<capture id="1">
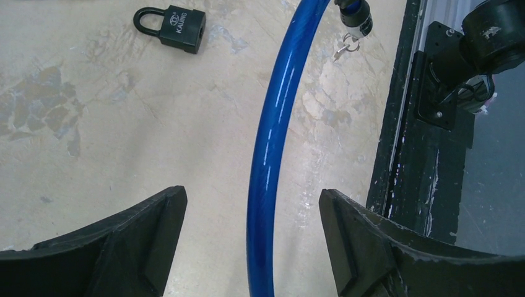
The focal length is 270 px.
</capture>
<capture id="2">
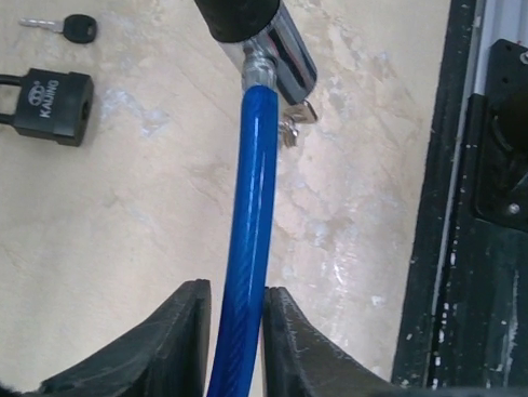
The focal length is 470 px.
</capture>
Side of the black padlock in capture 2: left.
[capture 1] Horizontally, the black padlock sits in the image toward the left.
